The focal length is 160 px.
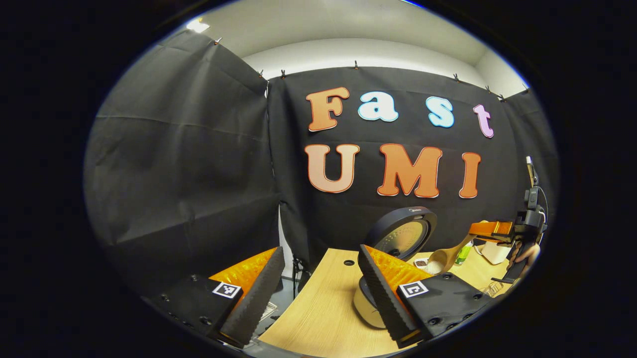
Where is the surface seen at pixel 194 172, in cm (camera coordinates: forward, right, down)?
(47.4, -47.8, -3.6)

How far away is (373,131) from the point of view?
825 millimetres

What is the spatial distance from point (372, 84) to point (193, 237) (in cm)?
129.5

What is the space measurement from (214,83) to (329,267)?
1.181 m

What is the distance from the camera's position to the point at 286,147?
3.416 feet

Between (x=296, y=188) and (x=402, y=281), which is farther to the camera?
(x=296, y=188)

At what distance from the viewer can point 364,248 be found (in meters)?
0.137

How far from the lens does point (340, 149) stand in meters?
0.894

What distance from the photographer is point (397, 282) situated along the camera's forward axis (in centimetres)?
7.4

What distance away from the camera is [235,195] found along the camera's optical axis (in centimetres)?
69.9

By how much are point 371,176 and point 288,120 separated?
70.7cm

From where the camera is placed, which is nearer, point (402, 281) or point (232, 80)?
point (402, 281)

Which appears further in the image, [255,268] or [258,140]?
[258,140]

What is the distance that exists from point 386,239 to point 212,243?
0.651 meters

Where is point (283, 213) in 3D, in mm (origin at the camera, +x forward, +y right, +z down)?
(1085, -250, 257)

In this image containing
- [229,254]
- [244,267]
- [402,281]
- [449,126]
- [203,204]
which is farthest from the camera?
[449,126]

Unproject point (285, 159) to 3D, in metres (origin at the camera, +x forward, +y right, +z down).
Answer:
(1.047, -0.221, -0.167)

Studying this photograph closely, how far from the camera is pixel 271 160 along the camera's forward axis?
1.059m

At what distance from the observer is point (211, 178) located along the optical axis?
56.4 centimetres

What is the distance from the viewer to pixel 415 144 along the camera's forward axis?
74.9 cm

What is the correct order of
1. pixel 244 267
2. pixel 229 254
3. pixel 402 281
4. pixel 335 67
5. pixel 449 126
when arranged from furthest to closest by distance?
pixel 335 67 → pixel 449 126 → pixel 229 254 → pixel 244 267 → pixel 402 281

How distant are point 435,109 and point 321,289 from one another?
1220 millimetres

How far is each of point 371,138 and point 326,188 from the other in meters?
0.429
